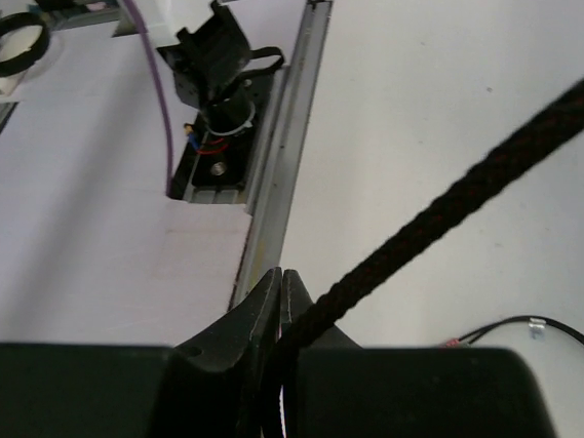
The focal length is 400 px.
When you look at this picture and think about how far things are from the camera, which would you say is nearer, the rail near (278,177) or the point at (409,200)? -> point at (409,200)
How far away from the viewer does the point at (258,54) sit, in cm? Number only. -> 56.5
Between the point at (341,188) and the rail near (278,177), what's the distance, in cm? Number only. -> 7.8
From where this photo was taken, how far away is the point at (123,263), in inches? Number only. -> 18.1
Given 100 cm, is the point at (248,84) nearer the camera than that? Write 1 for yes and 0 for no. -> 1
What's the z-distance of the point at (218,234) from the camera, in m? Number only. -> 0.444
